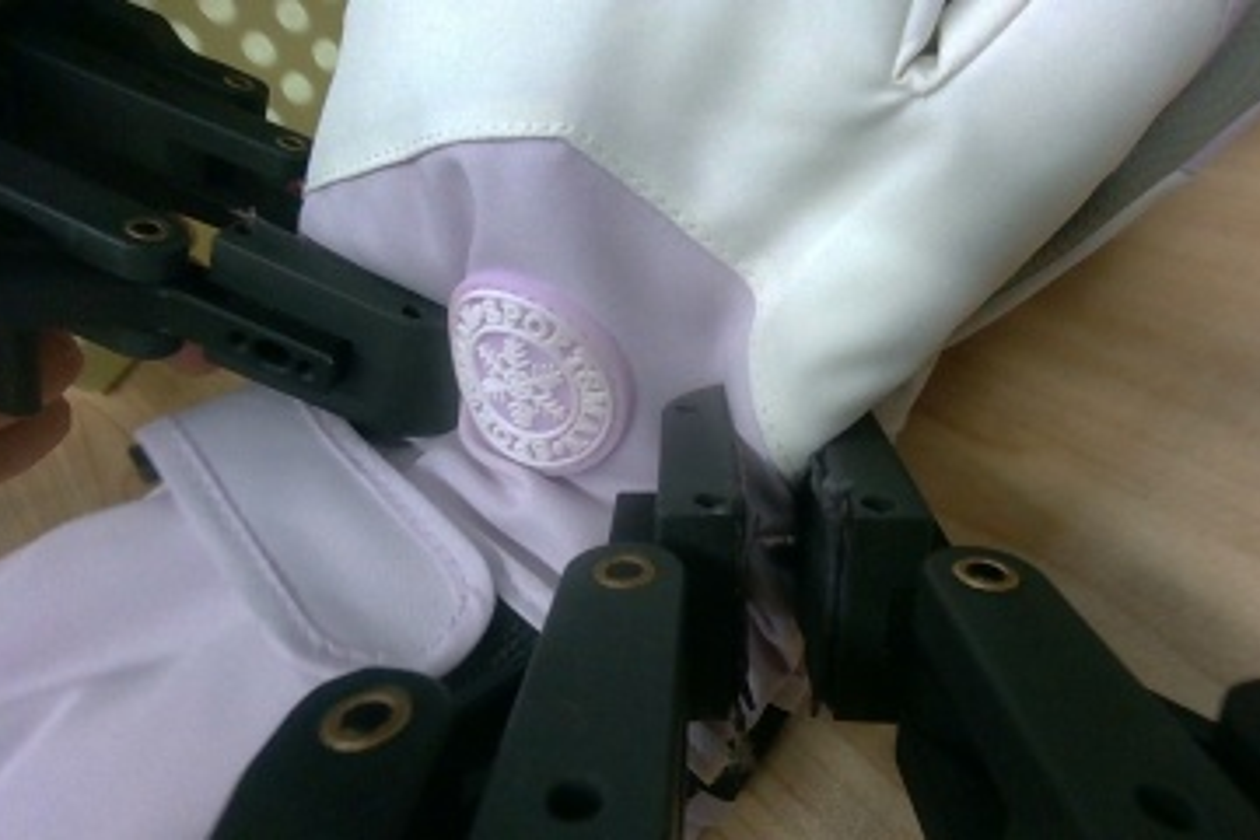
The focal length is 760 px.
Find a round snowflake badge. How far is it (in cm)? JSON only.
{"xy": [540, 365], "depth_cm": 9.2}
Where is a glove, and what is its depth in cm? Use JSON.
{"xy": [705, 194], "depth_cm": 8.4}
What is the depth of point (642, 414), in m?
0.096
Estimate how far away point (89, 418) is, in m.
0.242
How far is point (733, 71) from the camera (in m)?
0.080
